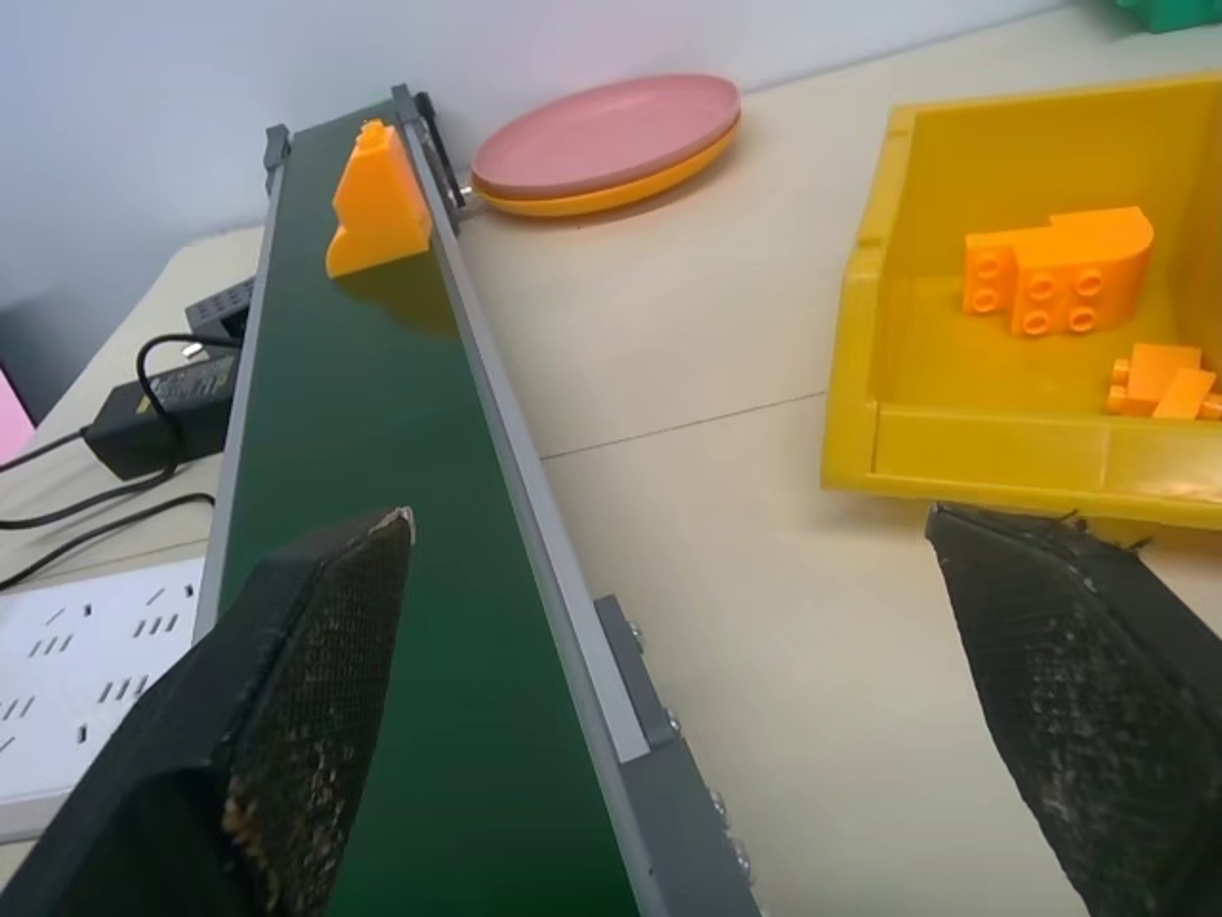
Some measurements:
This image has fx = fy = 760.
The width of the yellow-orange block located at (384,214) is 4.2 cm.
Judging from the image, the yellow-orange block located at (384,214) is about 6.6 cm long.
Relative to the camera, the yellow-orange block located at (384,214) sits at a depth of 36.2 cm.
